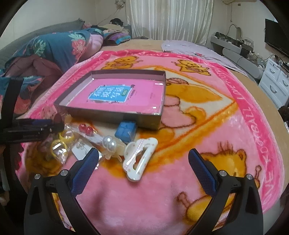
Does the pink bear blanket seen at (198, 126) appear closer to the camera than the small blue box seen at (125, 132) in this picture? Return JSON.
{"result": false}
Which is further into the scene, point (176, 73) or point (138, 26)? Return JSON.
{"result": "point (138, 26)"}
Guess how far point (150, 189) is from the lens. Answer in millimetres. Return JSON.
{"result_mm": 140}
Could you work out the distance between the small blue box seen at (125, 132) and the pink bear blanket seen at (198, 126)? Answer in millimetres. Return JSON.
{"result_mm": 160}
If you stretched a string from point (166, 144) straight to point (138, 26), how long would it be? Answer in millimetres. Return JSON.
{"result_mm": 2836}
Give me the range from the camera to point (77, 41). Answer in millimetres. Return JSON.
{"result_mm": 450}
what is distance of point (171, 183) to the camera
Answer in millimetres. Return JSON.
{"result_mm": 145}
